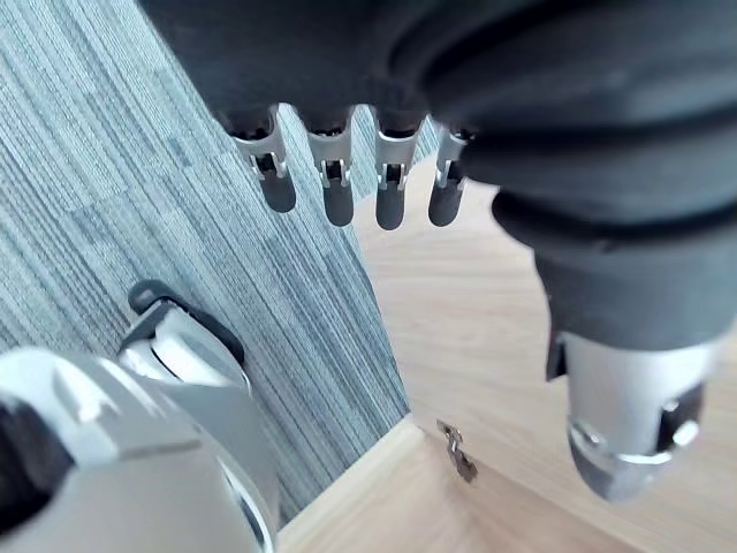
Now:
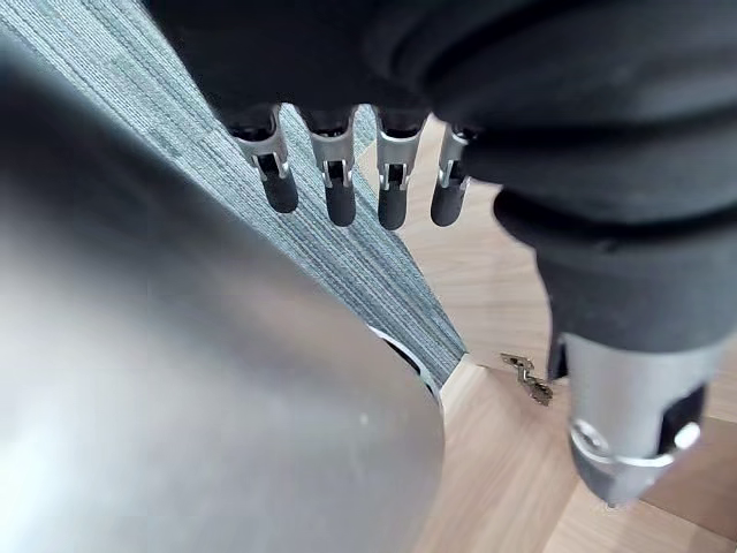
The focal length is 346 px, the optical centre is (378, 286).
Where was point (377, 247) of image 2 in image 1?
[349, 290]
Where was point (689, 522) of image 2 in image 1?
out of view
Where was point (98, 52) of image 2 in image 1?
[145, 61]
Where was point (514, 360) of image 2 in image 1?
[447, 428]
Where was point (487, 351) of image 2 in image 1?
[426, 415]
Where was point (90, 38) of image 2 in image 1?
[141, 48]
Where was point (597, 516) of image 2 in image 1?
out of view
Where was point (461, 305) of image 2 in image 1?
[412, 364]
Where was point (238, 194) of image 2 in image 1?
[233, 211]
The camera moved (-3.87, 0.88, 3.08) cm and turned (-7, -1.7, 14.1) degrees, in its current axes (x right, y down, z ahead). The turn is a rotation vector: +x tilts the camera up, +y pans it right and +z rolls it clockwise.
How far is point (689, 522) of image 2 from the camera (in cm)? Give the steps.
Match in image 1: out of view, so can't triangulate
Depth by eye: about 53.9 cm
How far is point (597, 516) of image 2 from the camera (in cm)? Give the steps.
Match in image 1: out of view, so can't triangulate
Depth by eye: about 63.7 cm
